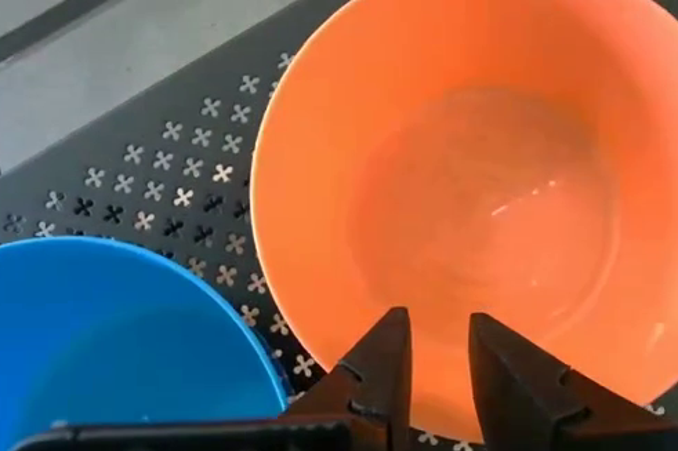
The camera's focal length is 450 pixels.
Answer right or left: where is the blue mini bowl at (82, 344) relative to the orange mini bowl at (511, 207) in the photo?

left

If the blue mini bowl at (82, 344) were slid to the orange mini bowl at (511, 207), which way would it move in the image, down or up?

up

